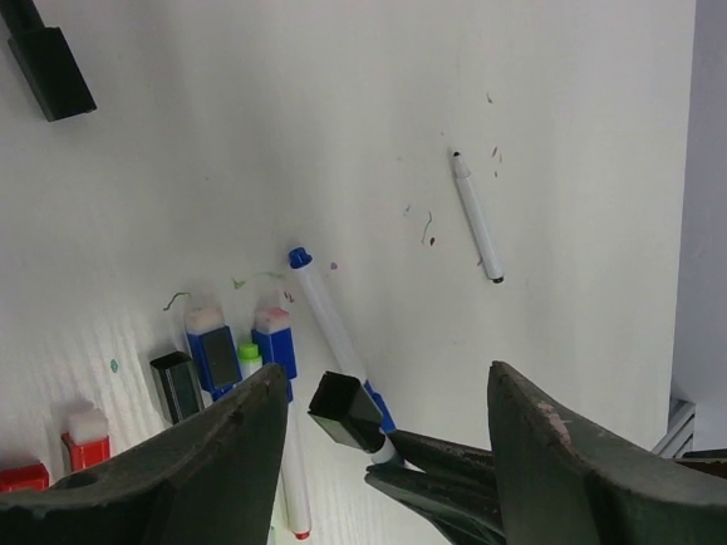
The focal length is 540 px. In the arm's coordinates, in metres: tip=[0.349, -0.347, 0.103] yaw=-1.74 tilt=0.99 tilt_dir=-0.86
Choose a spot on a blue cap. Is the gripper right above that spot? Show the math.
Blue cap: at (300, 258)
Where the gripper would land: (227, 321)
Error right in the image ≈ 0.030 m
Error up in the image ≈ 0.023 m
Image right, in the arm's axes = (cos(yaw), sin(yaw)) = (cos(-1.74), sin(-1.74)) = (-0.168, -0.986)
Image up, in the arm's axes = (-sin(yaw), cos(yaw)) = (0.986, -0.168)
Move = error right · image right + error up · image up = 0.030 · (-0.168, -0.986) + 0.023 · (0.986, -0.168) = (0.018, -0.033) m
Goal = tip + move = (0.349, -0.347) + (0.018, -0.033) = (0.367, -0.380) m
Length of the move = √(0.018² + (-0.033)²) = 0.038 m
Lined up (within 0.02 m)? 0.038 ≥ 0.02, so no
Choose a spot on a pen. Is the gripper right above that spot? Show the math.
Pen: at (463, 176)
Where the gripper would land: (227, 321)
Error right in the image ≈ 0.134 m
Error up in the image ≈ 0.059 m
Image right, in the arm's axes = (cos(yaw), sin(yaw)) = (cos(-1.74), sin(-1.74)) = (-0.168, -0.986)
Image up, in the arm's axes = (-sin(yaw), cos(yaw)) = (0.986, -0.168)
Move = error right · image right + error up · image up = 0.134 · (-0.168, -0.986) + 0.059 · (0.986, -0.168) = (0.036, -0.142) m
Goal = tip + move = (0.349, -0.347) + (0.036, -0.142) = (0.385, -0.489) m
Length of the move = √(0.036² + (-0.142)²) = 0.146 m
Lined up (within 0.02 m)? 0.146 ≥ 0.02, so no
